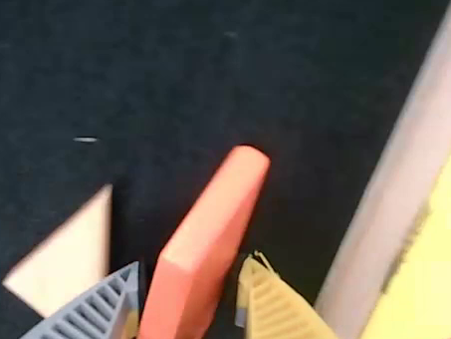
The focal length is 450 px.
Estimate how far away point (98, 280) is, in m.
0.12
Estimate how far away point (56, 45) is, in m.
0.10
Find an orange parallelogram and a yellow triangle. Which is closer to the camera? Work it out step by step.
Orange parallelogram: at (197, 257), depth ≈ 9.4 cm
Yellow triangle: at (67, 263), depth ≈ 11.4 cm
Depths: 9.4 < 11.4
Answer: orange parallelogram
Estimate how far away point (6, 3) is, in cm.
10.0
